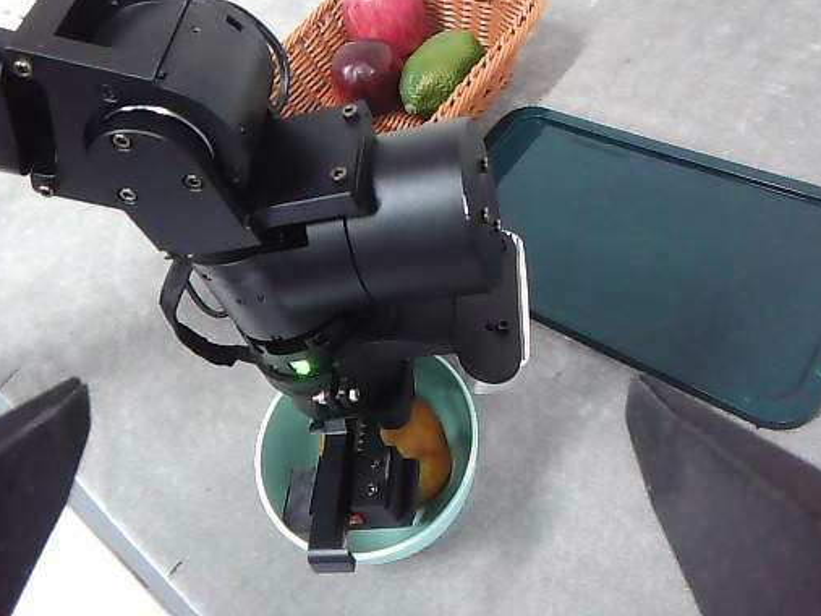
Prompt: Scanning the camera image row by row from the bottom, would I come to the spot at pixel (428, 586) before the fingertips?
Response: yes

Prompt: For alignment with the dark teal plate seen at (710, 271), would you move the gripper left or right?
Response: right

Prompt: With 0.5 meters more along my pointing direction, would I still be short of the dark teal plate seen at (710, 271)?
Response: no

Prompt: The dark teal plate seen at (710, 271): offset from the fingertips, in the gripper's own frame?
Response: right by 0.212 meters; down by 0.114 meters; forward by 0.298 meters

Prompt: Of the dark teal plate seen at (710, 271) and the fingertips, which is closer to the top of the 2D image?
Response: the dark teal plate seen at (710, 271)

